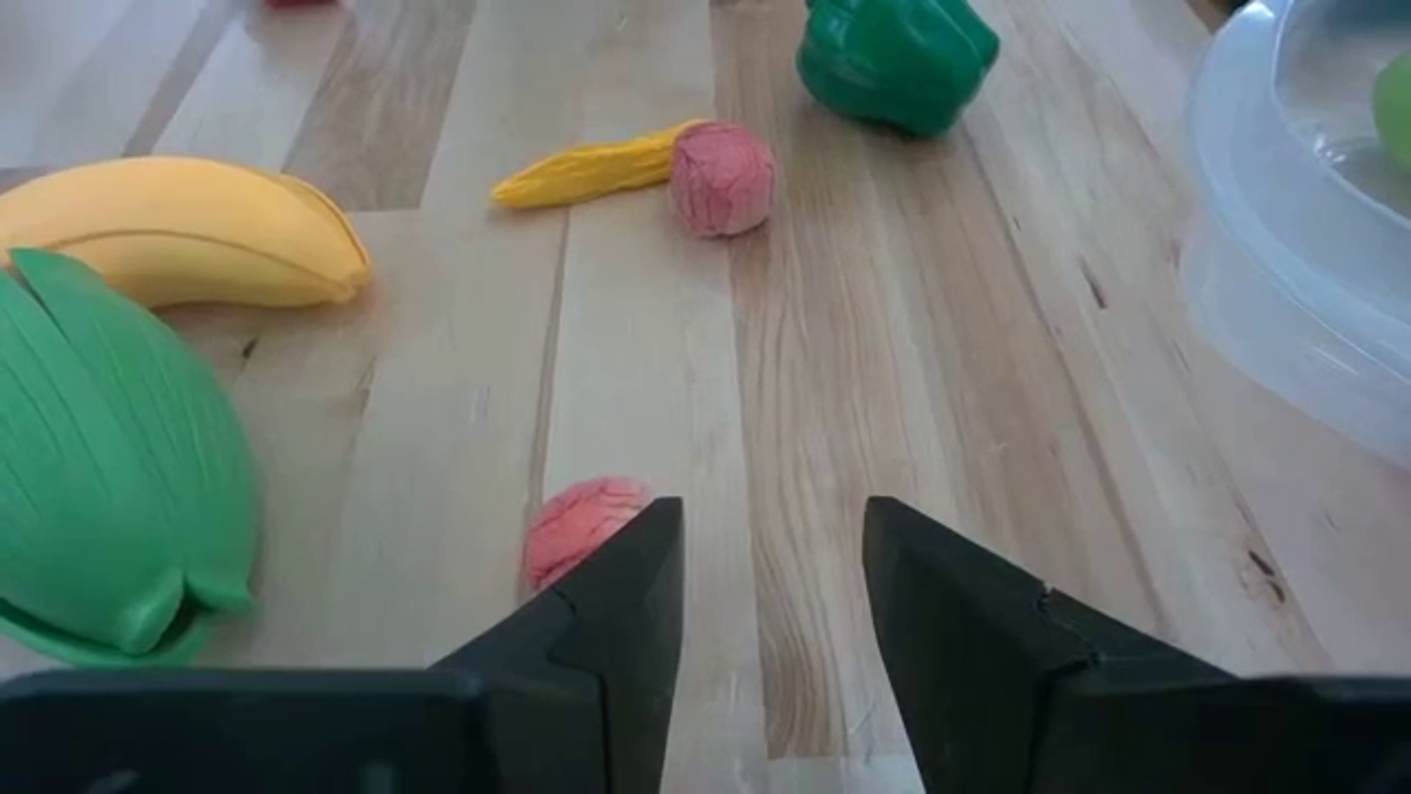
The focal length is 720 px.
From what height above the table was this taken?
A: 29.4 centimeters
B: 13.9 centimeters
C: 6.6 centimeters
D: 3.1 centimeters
B
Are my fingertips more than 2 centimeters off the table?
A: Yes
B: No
A
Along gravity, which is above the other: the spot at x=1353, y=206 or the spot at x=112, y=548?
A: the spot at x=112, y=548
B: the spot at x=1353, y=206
B
